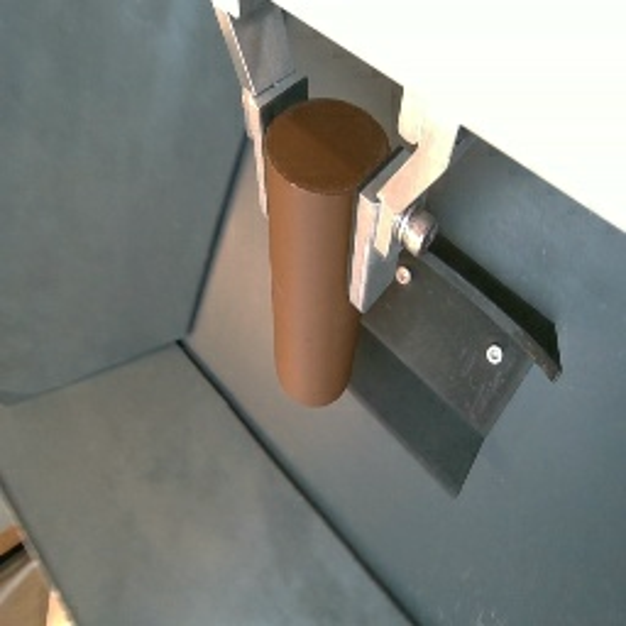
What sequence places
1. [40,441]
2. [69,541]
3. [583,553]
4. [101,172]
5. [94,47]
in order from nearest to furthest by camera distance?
[583,553], [94,47], [101,172], [69,541], [40,441]

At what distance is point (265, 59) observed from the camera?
0.13m

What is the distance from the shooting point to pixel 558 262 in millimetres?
244

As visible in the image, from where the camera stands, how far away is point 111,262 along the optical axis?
0.38m

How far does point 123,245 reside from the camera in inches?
14.56

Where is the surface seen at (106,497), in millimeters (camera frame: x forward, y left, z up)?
(385, 203, -141)

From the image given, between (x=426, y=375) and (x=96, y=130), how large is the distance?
1.028 ft

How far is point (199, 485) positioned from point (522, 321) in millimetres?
310

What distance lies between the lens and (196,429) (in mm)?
400

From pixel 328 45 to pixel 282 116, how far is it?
0.647ft

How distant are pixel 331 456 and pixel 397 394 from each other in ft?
0.32

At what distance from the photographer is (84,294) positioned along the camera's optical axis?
1.264ft

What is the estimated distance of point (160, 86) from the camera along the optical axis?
1.036ft

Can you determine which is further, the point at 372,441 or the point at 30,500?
the point at 30,500

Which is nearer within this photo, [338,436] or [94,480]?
[338,436]

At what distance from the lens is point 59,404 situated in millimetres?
422

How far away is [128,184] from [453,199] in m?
0.28

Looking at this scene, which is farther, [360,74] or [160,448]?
[160,448]

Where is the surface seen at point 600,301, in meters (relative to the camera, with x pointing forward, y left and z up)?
(0.237, -0.184, 0.005)

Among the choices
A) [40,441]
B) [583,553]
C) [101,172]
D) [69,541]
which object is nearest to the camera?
[583,553]

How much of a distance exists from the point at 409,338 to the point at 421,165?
20.7 cm

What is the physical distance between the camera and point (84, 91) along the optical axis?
0.31m

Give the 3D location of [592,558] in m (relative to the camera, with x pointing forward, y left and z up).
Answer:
(0.261, -0.198, -0.127)
